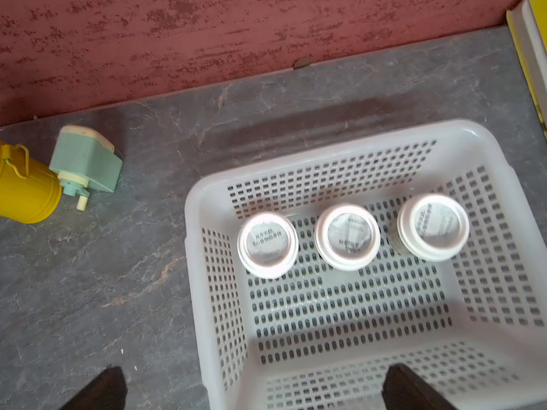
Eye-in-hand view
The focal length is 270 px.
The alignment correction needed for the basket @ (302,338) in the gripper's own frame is 63 mm right and 205 mm down.
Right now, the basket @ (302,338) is 292 mm from the gripper tips.
